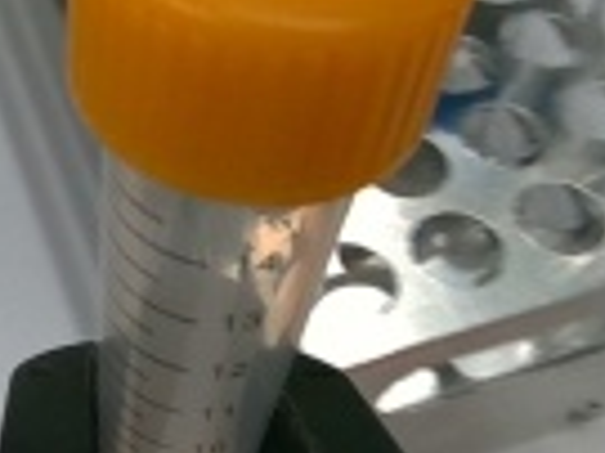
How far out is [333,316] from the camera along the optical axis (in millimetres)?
193

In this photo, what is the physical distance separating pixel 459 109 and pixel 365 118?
0.619 ft

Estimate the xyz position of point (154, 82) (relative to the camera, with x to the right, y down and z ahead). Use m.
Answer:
(-0.007, -0.006, 0.044)

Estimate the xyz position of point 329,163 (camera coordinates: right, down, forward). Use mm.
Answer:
(1, -3, 47)

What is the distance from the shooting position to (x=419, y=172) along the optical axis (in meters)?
0.220

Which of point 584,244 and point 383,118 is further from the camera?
point 584,244

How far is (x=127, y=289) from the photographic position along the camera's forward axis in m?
0.064

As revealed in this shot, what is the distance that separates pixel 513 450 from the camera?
0.865 feet

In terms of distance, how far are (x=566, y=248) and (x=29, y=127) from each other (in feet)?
0.573

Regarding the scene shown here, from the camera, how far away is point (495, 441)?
0.256 m

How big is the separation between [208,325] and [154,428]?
14 mm

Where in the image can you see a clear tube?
(194, 437)

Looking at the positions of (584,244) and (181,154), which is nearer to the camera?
(181,154)

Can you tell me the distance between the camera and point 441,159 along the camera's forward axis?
221mm

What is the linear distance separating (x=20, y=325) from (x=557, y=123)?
0.144m

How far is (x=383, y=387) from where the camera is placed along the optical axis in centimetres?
20.0

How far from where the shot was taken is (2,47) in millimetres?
331
